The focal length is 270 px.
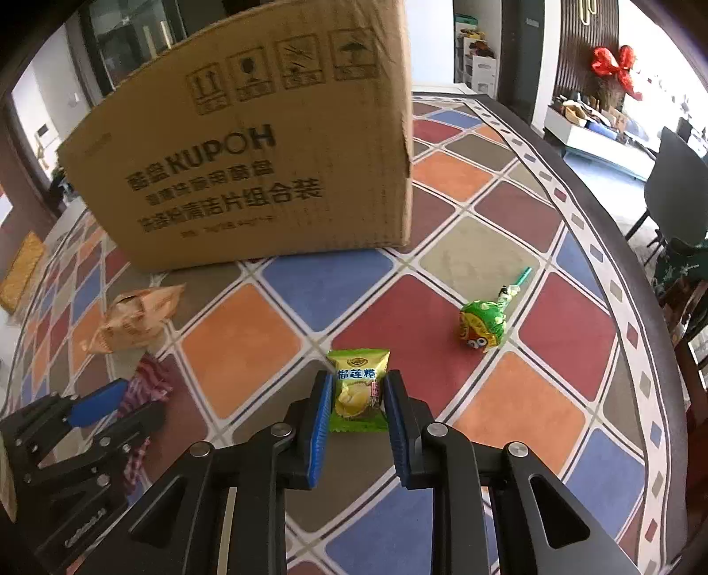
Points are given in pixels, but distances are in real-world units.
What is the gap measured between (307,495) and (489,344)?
11.1 centimetres

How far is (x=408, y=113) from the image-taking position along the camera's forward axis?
95 millimetres

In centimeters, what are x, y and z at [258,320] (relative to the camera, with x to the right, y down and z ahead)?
(-5.9, 0.9, 15.6)

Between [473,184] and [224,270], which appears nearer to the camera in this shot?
[224,270]

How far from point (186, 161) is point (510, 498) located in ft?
0.612

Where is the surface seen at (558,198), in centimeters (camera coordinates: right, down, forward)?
(18.6, -9.9, 18.9)

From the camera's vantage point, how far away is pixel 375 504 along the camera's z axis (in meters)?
0.098

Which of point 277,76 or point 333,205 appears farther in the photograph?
point 333,205

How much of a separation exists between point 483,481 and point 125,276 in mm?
317

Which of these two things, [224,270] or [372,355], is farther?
[224,270]

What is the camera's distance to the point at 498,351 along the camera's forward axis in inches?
5.07

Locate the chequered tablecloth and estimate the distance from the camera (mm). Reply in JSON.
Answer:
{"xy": [509, 412], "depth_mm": 112}

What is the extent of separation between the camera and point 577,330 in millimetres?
126

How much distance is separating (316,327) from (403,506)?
0.103 meters

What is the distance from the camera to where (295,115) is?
0.303 ft

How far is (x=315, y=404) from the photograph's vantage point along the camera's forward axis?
87 millimetres

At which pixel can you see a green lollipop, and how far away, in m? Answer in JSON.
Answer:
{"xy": [482, 323], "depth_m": 0.115}

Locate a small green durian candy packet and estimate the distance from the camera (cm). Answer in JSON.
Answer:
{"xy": [359, 394], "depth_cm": 10.4}

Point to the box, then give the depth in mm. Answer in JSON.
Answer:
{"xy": [248, 146], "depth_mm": 104}

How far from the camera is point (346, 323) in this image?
14.8cm

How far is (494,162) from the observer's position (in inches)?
8.81
